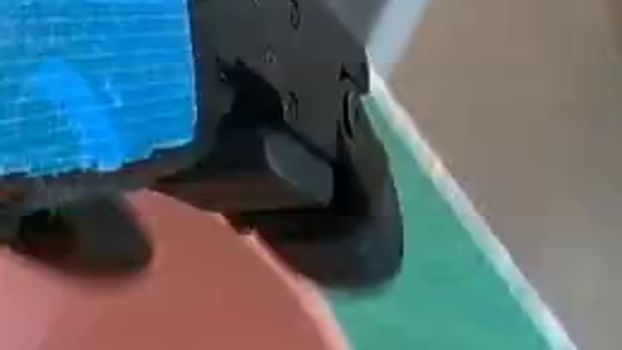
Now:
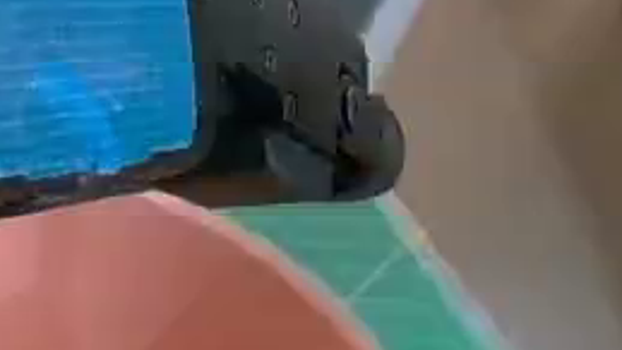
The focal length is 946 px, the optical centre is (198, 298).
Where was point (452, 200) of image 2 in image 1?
[517, 123]
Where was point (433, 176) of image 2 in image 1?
[496, 98]
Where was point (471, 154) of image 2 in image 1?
[539, 74]
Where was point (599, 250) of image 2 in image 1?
out of view
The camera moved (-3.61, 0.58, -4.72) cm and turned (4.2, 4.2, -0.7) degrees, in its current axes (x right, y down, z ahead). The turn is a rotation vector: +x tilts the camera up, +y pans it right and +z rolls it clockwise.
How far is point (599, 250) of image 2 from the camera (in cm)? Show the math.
Match in image 1: out of view, so can't triangulate
Depth by eye ≈ 205.2 cm
